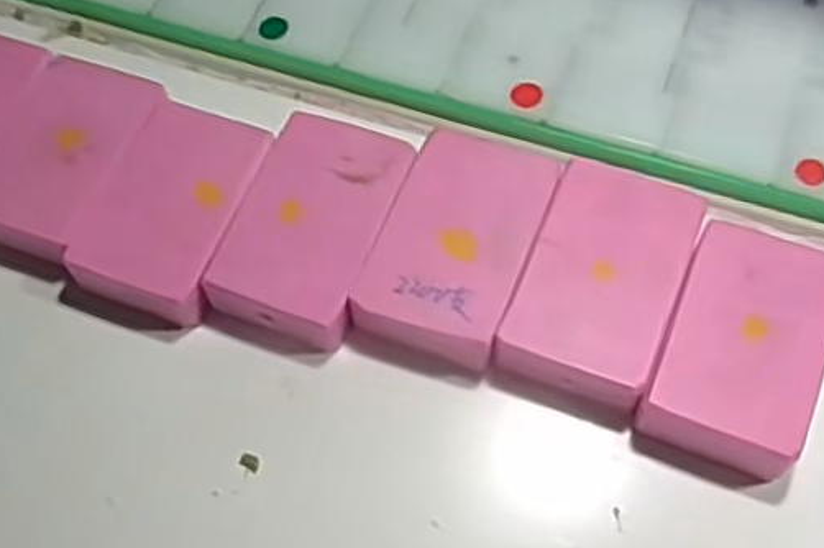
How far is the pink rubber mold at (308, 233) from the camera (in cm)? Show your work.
Endpoints: (349, 123), (267, 331)
True size ≈ 7.1 cm
Size in the image = √((349 − 267)² + (331 − 123)²) = 224 px
Focal length ≈ 970 px
Depth = focal length × true size / size in the image = 970 × 7.1 / 224 = 30.7 cm
